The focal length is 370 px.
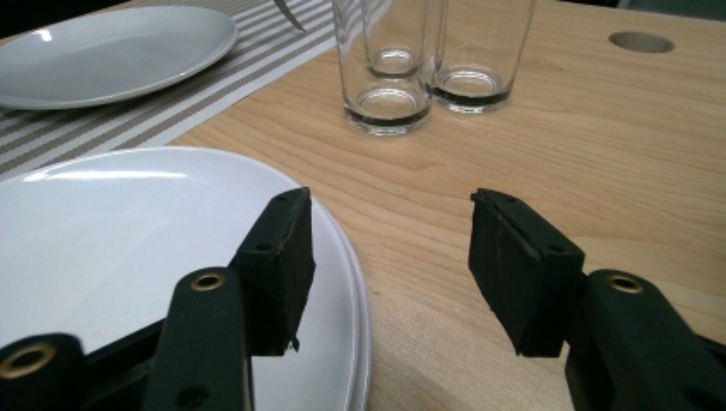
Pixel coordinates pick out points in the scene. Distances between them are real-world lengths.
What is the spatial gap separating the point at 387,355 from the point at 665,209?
153 millimetres

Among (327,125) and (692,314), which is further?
(327,125)

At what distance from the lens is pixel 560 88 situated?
0.877 feet

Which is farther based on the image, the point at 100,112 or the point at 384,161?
the point at 100,112

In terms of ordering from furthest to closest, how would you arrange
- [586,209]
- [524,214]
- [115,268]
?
1. [586,209]
2. [115,268]
3. [524,214]

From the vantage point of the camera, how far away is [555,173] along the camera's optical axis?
7.88 inches

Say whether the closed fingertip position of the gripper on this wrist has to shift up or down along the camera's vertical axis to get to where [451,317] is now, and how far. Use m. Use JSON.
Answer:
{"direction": "down", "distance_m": 0.036}

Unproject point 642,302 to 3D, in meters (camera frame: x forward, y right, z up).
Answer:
(0.061, 0.046, -0.016)

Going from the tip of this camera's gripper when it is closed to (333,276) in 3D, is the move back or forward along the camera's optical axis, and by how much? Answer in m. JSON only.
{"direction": "forward", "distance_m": 0.022}

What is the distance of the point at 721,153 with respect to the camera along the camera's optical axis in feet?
0.680

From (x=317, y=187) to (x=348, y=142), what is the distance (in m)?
0.043

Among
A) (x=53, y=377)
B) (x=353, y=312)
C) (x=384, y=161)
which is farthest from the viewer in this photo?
(x=384, y=161)

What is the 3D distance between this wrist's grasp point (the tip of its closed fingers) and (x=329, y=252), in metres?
0.037

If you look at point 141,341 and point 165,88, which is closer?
point 141,341

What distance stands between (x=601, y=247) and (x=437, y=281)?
7.6 cm

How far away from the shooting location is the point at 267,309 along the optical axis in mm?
74

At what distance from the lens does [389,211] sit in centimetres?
18.4

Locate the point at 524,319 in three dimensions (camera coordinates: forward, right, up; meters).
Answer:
(0.075, 0.033, -0.023)

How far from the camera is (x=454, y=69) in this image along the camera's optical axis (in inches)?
9.11

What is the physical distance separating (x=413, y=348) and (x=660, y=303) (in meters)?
0.087

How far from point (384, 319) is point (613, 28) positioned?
371 millimetres

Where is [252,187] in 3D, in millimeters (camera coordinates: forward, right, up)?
(173, -51, 8)

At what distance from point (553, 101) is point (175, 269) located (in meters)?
0.251

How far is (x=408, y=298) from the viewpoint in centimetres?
14.9

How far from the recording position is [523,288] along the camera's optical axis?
0.247ft

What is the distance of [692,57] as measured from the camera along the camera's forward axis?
0.296 metres

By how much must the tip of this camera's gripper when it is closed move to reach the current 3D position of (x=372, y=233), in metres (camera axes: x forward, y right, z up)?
(0.062, -0.004, -0.007)
